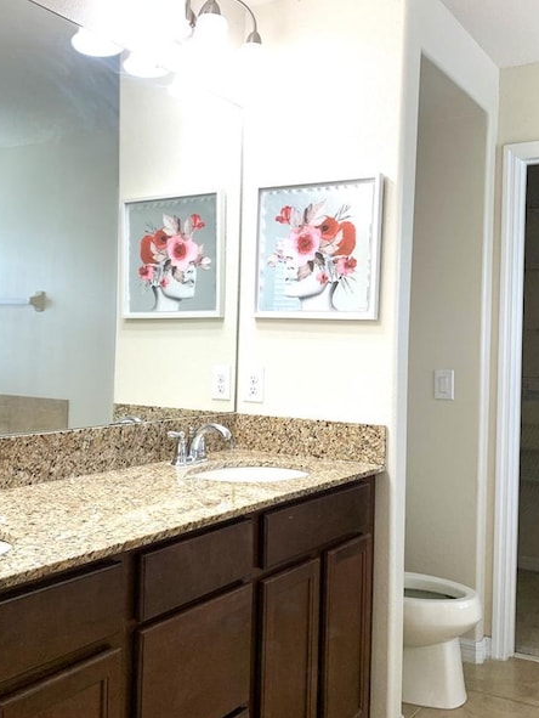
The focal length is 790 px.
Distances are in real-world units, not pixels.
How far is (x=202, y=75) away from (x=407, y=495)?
1.88 metres

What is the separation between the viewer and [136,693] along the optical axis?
1.50m

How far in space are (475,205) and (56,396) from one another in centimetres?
196

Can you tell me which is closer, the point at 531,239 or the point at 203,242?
the point at 203,242

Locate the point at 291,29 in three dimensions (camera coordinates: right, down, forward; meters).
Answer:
(0.08, -1.11, 2.67)

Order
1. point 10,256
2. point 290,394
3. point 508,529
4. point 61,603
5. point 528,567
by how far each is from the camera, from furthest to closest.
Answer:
point 528,567
point 508,529
point 290,394
point 10,256
point 61,603

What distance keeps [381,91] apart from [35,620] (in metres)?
1.89

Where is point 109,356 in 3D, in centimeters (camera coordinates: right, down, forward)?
(-48, -1, 235)

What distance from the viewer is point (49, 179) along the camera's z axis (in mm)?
2083

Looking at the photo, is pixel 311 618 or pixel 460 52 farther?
pixel 460 52

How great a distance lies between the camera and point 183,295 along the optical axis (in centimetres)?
263

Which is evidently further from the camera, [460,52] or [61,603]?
[460,52]

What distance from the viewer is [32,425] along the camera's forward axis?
1998mm

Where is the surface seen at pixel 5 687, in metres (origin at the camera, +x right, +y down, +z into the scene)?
(-0.41, 0.51, 1.21)

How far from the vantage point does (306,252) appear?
260 cm

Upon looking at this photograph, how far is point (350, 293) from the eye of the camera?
2.52 metres

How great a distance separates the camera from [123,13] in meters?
2.23

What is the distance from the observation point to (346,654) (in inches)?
90.7

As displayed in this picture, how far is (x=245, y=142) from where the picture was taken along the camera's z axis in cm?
274

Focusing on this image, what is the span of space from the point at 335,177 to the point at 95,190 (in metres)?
0.77

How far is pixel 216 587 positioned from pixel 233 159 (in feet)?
5.09

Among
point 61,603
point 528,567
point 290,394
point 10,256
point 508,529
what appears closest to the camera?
point 61,603

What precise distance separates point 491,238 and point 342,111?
104cm
